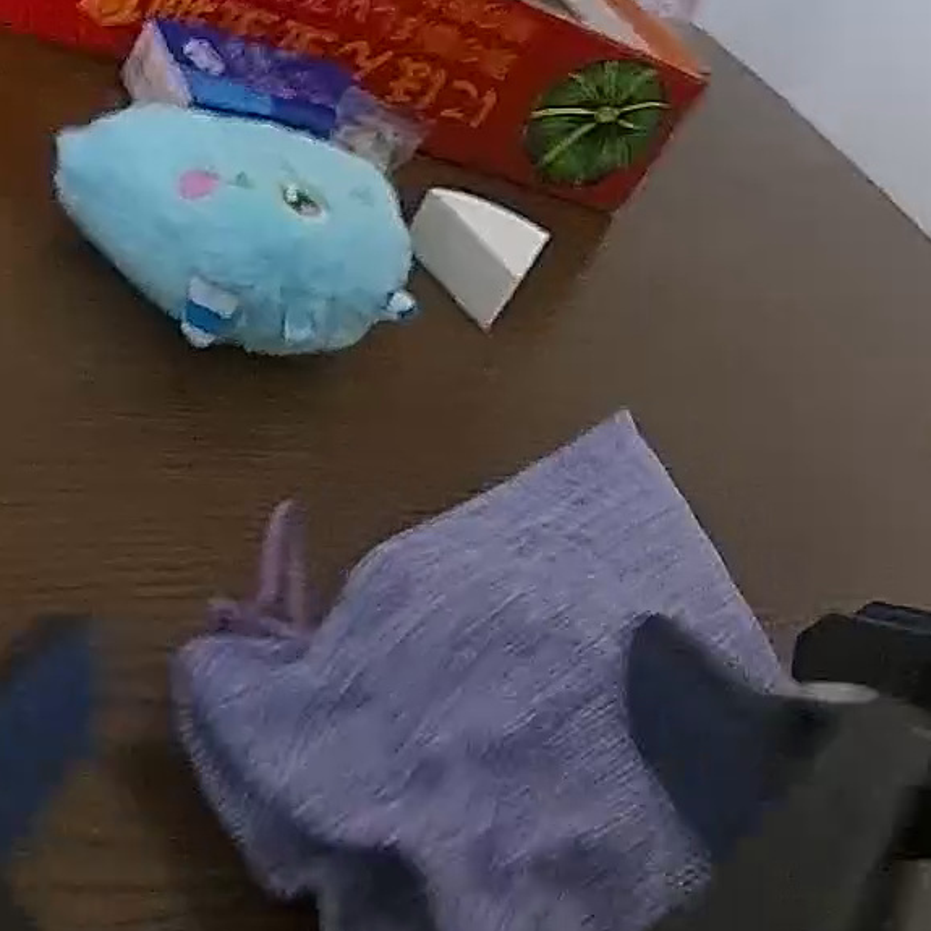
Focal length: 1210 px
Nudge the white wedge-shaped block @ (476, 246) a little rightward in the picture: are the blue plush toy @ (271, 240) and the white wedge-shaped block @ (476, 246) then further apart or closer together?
further apart
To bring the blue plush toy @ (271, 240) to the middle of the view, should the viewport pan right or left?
left
